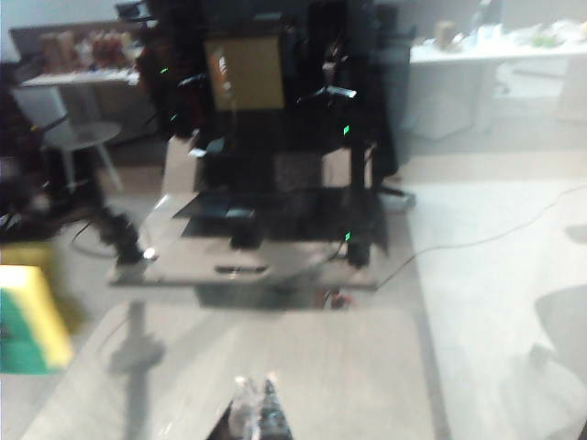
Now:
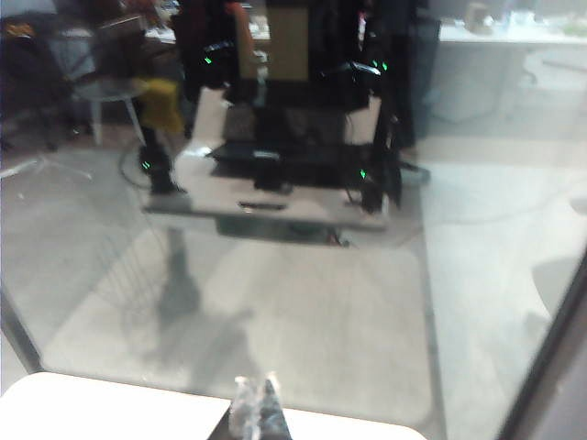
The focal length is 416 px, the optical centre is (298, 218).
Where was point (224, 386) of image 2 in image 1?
out of view
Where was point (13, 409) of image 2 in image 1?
out of view
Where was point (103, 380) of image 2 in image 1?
out of view
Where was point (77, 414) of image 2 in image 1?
out of view
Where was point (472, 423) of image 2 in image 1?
out of view
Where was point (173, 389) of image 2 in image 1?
out of view
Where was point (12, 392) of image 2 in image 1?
out of view
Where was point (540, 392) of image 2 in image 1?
out of view
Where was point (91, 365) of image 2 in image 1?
out of view
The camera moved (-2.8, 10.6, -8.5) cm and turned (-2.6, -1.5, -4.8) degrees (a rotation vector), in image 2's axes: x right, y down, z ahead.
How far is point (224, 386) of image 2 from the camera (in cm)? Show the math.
In image 1: out of view, so can't triangulate
Depth ≈ 73.2 cm
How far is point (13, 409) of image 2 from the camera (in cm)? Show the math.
In image 1: out of view, so can't triangulate
Depth ≈ 70.1 cm
